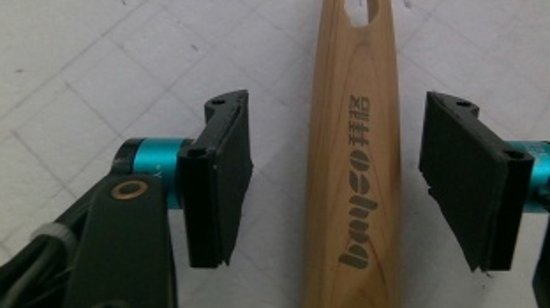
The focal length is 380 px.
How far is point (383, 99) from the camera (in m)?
0.10
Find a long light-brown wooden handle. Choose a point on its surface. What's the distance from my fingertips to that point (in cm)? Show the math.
Where the fingertips would meet: pixel (332, 127), depth ≈ 11.4 cm
Long light-brown wooden handle: pixel (353, 146), depth ≈ 9.2 cm
Ahead = object depth - fingertip depth = 9.2 - 11.4 = -2.2 cm
Right of the fingertips ≈ 0.3 cm
Down from the fingertips ≈ 0.3 cm
Total distance = √(ahead² + right² + down²) = √((-2.2)² + 0.3² + 0.3²) = 2.2 cm
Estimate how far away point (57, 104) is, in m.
0.12
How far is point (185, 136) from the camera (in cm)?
11.5
